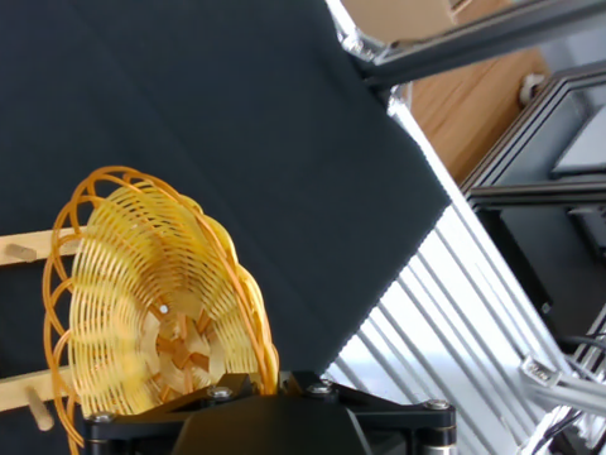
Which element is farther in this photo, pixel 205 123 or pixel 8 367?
pixel 205 123

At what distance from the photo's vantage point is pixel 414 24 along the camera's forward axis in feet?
4.410

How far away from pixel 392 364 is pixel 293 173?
256 millimetres

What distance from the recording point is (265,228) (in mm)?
574

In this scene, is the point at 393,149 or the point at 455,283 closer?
the point at 393,149

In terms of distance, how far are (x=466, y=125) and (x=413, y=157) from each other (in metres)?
1.584

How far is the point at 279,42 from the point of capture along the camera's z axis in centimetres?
58.0

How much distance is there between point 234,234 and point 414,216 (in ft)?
0.785

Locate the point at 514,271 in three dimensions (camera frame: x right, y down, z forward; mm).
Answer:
(691, 143, 1911)

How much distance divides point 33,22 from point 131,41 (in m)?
0.080

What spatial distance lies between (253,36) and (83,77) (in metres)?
0.173

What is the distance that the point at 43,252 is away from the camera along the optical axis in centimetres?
44.4

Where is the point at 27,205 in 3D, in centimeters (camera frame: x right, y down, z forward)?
(-22.4, -1.8, 45.4)

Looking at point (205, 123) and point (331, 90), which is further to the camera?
point (331, 90)

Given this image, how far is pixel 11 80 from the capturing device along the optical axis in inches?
17.65

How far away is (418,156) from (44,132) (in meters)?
0.414

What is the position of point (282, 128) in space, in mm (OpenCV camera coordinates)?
(-21, -101, 583)

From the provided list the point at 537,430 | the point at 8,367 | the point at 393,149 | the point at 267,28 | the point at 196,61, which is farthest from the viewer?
the point at 537,430

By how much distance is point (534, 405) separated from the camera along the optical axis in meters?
0.809

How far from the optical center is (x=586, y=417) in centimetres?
94.0

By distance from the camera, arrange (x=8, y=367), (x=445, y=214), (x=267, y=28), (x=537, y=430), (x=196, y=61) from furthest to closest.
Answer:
(x=537, y=430) → (x=445, y=214) → (x=267, y=28) → (x=196, y=61) → (x=8, y=367)

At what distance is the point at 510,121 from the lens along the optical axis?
2.297 m

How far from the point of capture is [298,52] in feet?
1.944
